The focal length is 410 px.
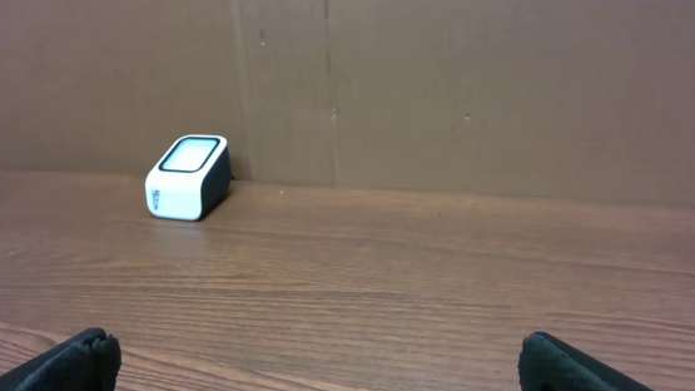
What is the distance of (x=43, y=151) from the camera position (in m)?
0.78

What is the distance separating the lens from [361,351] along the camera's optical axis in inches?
13.28

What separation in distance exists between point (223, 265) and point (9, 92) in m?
0.64

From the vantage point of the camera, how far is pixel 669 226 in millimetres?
517

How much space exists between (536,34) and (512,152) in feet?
0.50

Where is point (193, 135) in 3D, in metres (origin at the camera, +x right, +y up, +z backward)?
(-0.238, 0.092, -0.616)

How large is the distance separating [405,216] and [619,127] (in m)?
0.30

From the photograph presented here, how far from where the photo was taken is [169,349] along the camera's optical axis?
340 millimetres

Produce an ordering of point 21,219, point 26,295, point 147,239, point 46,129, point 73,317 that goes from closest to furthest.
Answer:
point 73,317 < point 26,295 < point 147,239 < point 21,219 < point 46,129

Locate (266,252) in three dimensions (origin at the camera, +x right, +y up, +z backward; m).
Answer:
(-0.097, -0.068, -0.480)

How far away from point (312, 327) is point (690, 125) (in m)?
0.53

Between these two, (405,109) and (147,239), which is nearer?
(147,239)

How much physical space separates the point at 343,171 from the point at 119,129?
42.1 cm

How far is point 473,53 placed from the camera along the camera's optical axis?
1.775 feet

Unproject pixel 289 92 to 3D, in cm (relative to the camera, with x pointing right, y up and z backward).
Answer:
(-8.8, 15.7, -61.7)

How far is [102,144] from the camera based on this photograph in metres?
0.74

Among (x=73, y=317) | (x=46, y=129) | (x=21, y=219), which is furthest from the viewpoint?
(x=46, y=129)

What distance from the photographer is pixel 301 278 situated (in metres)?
0.43

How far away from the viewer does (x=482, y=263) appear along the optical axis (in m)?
0.45

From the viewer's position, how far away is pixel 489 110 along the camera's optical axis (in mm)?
566

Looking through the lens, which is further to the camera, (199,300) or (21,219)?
(21,219)

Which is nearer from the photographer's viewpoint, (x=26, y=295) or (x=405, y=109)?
(x=26, y=295)
